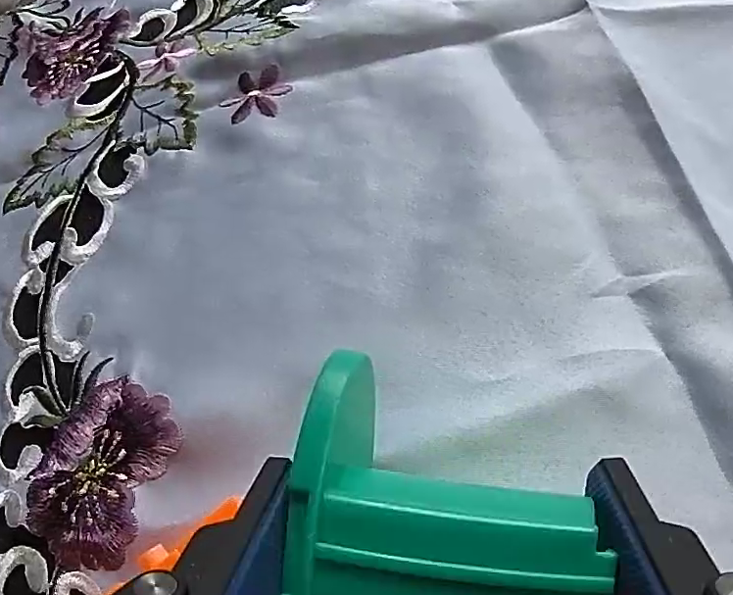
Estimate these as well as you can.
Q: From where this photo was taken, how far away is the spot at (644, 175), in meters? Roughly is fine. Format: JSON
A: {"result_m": 0.17}
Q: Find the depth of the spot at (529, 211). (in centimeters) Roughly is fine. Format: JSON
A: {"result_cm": 18}
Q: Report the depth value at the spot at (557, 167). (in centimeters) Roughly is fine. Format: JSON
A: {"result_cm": 18}
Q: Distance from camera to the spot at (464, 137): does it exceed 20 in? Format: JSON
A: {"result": false}
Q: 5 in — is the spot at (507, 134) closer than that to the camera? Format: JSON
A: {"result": false}
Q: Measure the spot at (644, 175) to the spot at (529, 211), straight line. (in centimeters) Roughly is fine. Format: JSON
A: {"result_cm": 4}
